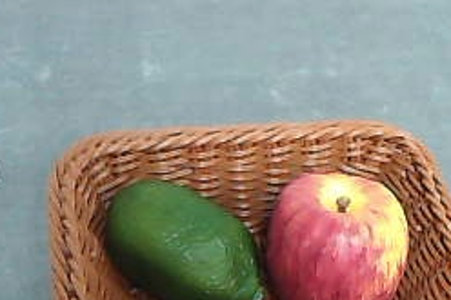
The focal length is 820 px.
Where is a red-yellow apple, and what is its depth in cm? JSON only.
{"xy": [335, 253], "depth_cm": 37.9}
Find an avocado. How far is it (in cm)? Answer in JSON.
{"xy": [177, 244], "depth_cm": 38.6}
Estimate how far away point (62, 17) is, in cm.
55.9
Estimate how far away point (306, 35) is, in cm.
59.1
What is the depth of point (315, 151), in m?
0.444
